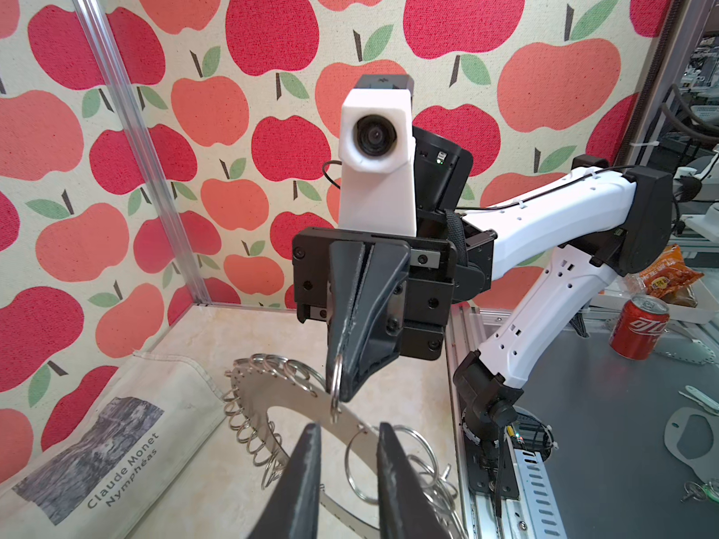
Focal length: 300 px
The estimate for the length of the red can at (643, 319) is 12.3 centimetres.
